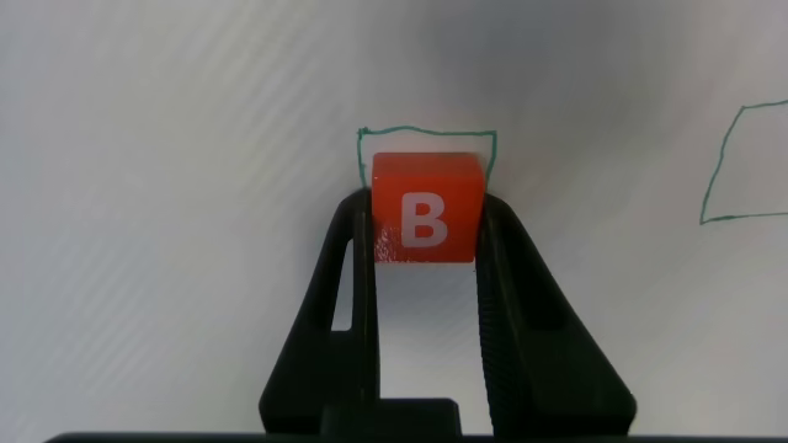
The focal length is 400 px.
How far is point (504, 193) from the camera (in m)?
0.124
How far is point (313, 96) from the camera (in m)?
0.107
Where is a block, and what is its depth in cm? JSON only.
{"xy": [427, 183], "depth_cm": 10.6}
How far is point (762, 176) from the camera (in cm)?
12.4
